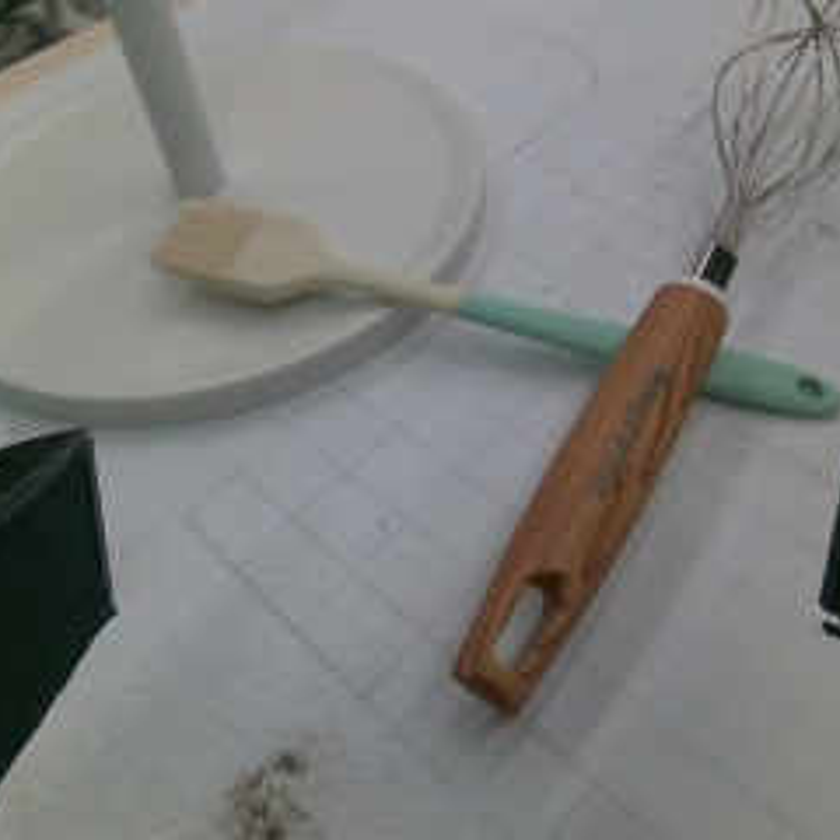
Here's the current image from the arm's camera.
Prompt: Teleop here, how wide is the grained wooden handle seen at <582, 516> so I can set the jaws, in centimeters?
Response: 2.3 centimeters

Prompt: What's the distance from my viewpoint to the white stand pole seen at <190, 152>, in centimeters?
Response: 26.3 centimeters

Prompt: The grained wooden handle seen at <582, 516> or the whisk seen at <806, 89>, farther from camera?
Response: The whisk

